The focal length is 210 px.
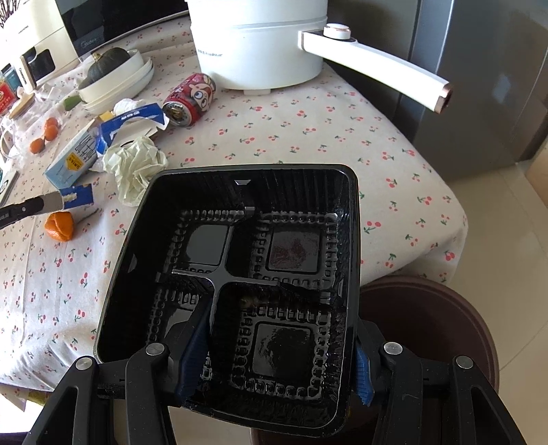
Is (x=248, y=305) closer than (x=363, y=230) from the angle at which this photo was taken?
Yes

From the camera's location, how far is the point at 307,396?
0.303 ft

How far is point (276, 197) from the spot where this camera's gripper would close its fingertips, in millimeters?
56

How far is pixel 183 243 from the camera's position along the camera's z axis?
0.148 meters

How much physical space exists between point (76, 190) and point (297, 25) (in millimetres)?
341

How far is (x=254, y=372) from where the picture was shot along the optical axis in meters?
0.104

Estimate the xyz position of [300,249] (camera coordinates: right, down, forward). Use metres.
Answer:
(0.015, 0.012, 0.136)

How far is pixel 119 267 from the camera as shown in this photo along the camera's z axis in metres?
0.115

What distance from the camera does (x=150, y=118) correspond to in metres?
0.248

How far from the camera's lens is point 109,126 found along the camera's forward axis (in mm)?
236

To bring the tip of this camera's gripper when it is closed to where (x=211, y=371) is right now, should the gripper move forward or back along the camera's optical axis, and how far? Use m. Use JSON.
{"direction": "back", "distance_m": 0.028}

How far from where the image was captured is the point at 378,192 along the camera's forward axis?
0.705ft

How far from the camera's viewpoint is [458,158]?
410mm

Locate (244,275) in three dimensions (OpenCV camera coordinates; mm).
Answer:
(-16, 26, 128)

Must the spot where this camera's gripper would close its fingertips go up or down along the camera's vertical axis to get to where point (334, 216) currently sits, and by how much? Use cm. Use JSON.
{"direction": "up", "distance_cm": 4.3}

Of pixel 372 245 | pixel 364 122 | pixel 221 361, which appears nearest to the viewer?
pixel 221 361

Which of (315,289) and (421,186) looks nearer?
(315,289)

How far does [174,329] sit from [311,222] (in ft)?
0.316

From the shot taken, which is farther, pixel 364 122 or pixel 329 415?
pixel 364 122

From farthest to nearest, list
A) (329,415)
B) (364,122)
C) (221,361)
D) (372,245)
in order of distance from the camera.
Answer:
(364,122) > (372,245) > (221,361) > (329,415)

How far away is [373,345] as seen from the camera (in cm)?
7.5

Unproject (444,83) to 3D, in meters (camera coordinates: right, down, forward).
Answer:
(0.176, -0.149, 0.165)

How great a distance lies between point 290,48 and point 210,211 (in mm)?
263

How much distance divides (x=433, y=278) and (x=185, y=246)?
25.3 cm

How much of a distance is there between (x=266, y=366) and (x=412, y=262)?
0.160 meters

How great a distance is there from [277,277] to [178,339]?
0.065 metres

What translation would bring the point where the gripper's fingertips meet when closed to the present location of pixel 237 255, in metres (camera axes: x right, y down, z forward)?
(-0.021, -0.021, 0.001)
